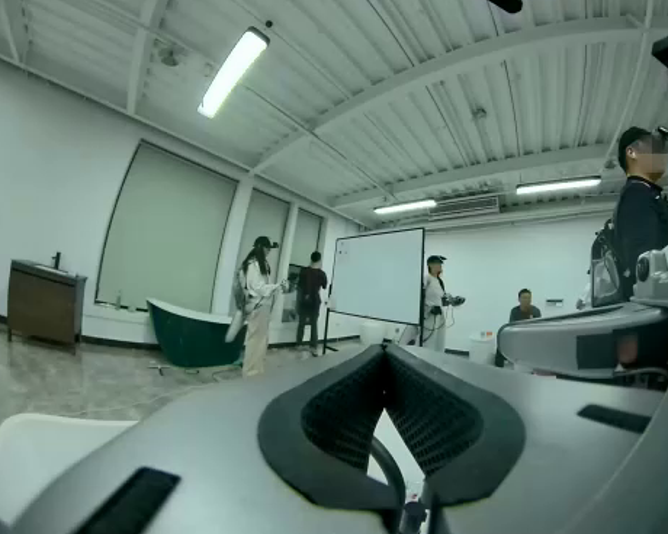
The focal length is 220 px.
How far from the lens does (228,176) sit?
3959mm

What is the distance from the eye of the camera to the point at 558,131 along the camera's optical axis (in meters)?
1.79

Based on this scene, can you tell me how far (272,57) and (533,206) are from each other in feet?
18.41

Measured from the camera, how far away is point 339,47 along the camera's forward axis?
66.40 inches

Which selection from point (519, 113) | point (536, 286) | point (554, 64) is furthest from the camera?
point (536, 286)

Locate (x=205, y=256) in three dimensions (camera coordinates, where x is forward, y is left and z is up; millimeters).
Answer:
(3897, 2356, 156)

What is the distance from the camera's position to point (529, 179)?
290.6 centimetres

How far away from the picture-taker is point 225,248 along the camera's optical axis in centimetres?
405.2

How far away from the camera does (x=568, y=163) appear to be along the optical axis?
2.05 m

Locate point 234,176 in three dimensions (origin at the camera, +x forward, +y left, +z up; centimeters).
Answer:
(401.8, 199.3, 170.1)

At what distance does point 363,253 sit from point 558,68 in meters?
3.50

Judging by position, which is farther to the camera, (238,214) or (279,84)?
(238,214)

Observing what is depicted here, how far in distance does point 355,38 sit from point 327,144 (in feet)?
5.56

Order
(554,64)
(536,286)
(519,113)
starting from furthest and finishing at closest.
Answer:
(536,286), (519,113), (554,64)

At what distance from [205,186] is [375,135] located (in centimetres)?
316.0

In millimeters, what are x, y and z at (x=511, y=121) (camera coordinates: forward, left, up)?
(1993, -2400, 2034)

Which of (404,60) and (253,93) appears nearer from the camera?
(404,60)

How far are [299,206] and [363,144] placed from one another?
7.733ft

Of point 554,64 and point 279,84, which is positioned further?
point 279,84

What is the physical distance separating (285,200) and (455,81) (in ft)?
13.32

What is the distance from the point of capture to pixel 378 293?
2897mm

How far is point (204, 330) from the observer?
2.97 m

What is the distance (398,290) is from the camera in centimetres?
271.7
